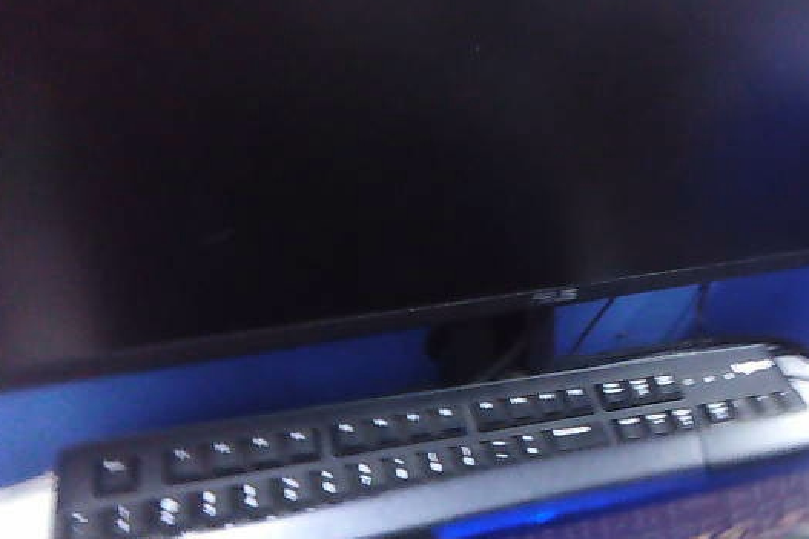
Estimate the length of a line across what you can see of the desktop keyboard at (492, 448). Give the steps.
True size ≈ 43.5 cm
Edges: (56, 513), (802, 402)
Apparent size = √((802 - 56)² + (513 - 402)²) = 754 px
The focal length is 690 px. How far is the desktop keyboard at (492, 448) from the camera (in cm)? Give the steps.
Distance = focal length × true size / apparent size = 690 × 43.5 / 754 = 39.8 cm
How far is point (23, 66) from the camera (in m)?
0.25
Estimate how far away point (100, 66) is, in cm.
25.5
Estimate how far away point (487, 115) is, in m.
0.32
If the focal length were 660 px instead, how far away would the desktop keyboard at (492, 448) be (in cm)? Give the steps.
Distance = focal length × true size / apparent size = 660 × 43.5 / 754 = 38.1 cm
